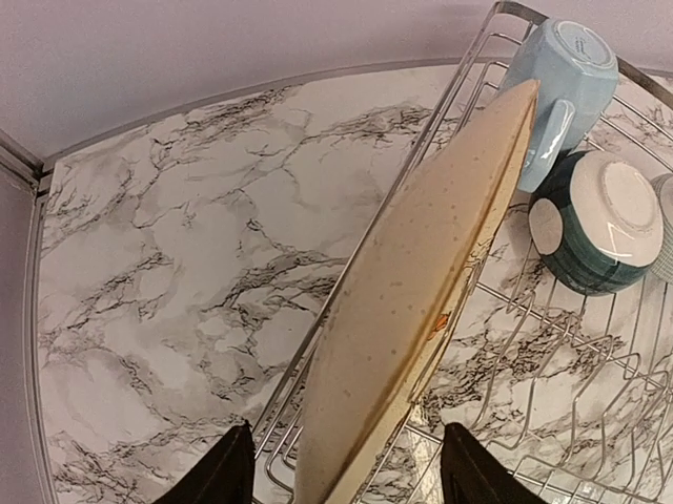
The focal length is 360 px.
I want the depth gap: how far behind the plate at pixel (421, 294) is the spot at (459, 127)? Approximately 249 millimetres
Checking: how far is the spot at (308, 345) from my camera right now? Approximately 254 millimetres
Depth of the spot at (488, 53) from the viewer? Approximately 339 millimetres
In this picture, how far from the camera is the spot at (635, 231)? Approximately 178 millimetres
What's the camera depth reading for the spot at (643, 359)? Approximately 235 millimetres
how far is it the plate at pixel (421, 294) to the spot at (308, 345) Approximately 211 millimetres
